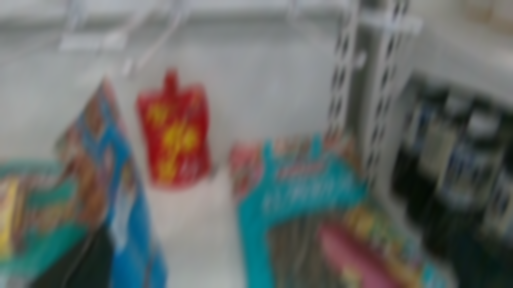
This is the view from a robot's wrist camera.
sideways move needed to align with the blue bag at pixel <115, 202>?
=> left: 0.117 metres
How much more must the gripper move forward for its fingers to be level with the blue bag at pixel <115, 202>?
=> around 0.215 metres
